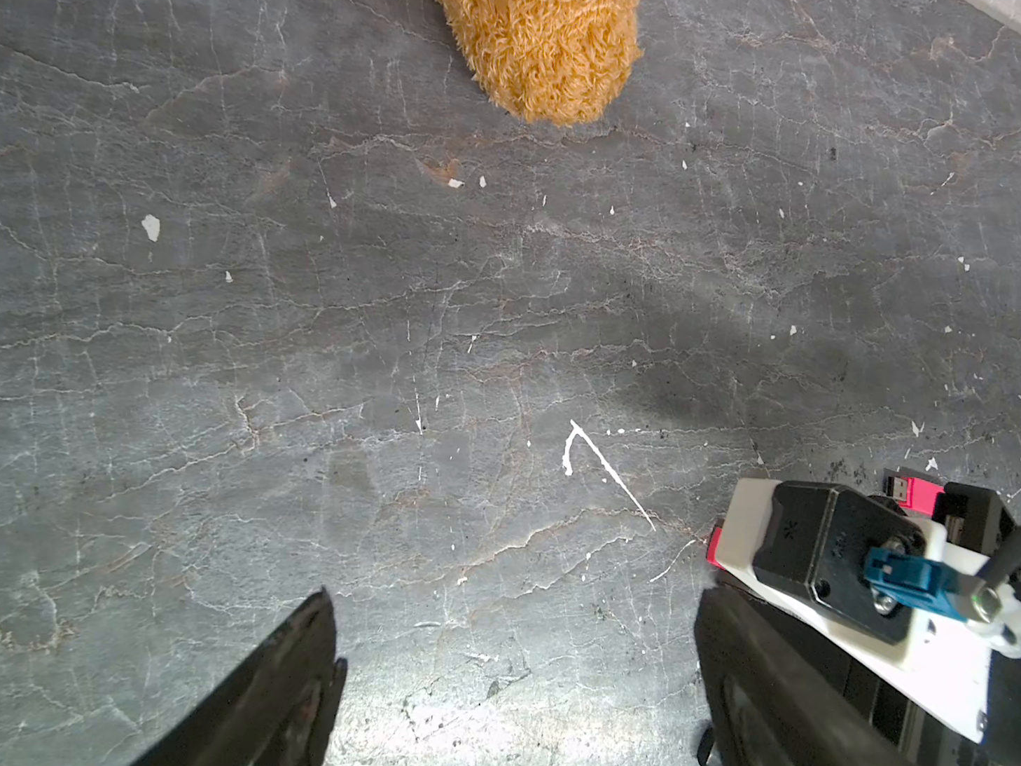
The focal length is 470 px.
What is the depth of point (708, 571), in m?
0.250
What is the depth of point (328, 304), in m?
0.209
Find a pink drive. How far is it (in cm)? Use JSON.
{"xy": [917, 493], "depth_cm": 28.8}
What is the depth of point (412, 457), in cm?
21.2
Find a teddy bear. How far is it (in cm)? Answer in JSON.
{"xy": [534, 35], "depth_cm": 17.8}
